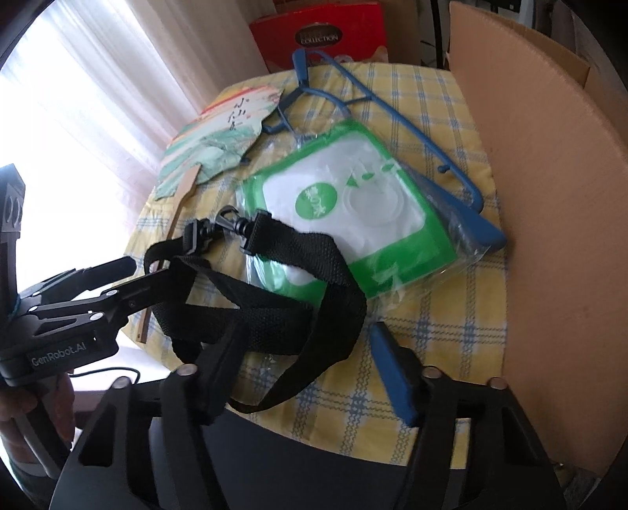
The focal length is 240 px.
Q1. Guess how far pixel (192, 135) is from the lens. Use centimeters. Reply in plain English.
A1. The camera sees pixel (192, 135) at a depth of 27.2 centimeters.

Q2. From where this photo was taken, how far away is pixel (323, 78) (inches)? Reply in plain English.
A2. The z-distance from the camera to pixel (323, 78) is 9.5 inches.

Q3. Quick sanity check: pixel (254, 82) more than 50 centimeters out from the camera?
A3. Nope.

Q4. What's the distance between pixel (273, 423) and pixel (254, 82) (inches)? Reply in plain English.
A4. Pixel (254, 82) lies at a distance from pixel (273, 423) of about 16.3 inches.

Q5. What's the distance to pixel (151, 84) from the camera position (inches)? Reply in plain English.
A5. Pixel (151, 84) sits 10.1 inches from the camera.

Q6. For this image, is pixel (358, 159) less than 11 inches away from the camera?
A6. Yep.

